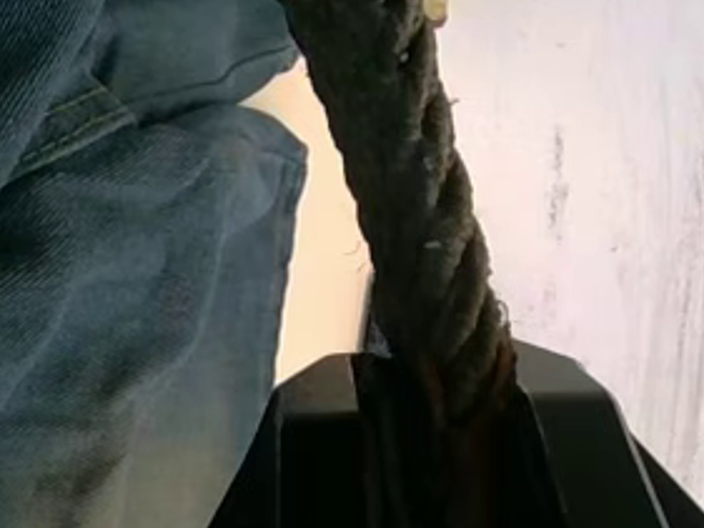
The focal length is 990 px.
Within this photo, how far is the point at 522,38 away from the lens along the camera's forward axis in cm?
61.5

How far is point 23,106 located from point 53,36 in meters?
0.018

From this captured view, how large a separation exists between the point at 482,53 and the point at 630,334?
0.195m

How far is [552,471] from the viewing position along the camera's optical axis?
0.067 m

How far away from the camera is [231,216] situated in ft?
1.124

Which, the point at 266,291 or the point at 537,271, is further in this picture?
the point at 537,271

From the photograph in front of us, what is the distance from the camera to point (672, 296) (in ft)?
2.003

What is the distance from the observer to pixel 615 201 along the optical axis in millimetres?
613

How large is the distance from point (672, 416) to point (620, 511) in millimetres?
584

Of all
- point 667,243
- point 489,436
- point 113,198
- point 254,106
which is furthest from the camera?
point 667,243

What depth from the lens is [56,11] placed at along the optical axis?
20.5 cm

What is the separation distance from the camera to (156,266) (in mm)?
258

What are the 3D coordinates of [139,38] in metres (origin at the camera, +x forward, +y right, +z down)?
(0.276, -0.059, -0.061)

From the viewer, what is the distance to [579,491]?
0.066m

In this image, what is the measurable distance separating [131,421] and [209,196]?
0.068 m

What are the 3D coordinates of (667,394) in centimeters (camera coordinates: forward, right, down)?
(61.4, 19.7, 8.1)

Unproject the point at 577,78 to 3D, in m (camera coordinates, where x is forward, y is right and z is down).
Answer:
(0.611, 0.135, -0.110)

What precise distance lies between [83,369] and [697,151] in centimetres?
45.7

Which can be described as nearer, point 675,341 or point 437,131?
point 437,131

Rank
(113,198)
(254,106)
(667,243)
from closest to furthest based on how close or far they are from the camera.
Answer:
1. (113,198)
2. (254,106)
3. (667,243)

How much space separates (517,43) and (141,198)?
41.8cm

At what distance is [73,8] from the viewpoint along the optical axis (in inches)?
8.28

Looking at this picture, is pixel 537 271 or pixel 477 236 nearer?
pixel 477 236
